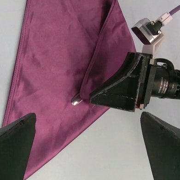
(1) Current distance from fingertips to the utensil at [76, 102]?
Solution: 21.5 cm
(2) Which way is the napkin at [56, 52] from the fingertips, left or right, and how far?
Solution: left by 5.9 cm
